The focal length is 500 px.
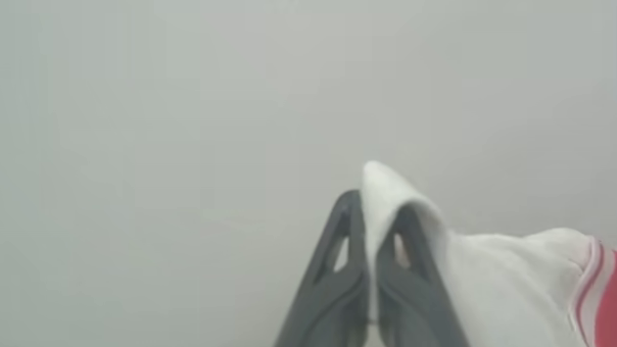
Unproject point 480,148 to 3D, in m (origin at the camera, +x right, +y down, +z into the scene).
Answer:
(0.233, -0.034, 0.655)

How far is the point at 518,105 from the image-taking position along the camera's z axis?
654 mm

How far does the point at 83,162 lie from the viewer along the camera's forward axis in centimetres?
59.0

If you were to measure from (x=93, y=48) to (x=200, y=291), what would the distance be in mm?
298

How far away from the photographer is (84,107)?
1.902 feet

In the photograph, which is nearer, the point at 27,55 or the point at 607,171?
the point at 27,55

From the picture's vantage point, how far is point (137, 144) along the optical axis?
594 millimetres

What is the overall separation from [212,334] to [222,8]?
0.389 meters

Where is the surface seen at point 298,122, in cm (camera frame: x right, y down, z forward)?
(-1.0, -6.1, 61.4)

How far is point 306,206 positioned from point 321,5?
0.243m

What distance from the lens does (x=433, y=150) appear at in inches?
25.41

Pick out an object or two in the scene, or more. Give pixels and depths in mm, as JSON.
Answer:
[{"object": "plain pale wall", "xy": [48, 122], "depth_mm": 578}]

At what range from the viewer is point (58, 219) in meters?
0.597

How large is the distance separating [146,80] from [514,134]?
466mm

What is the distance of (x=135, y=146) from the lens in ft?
1.948

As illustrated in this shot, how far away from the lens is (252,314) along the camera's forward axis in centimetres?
64.8
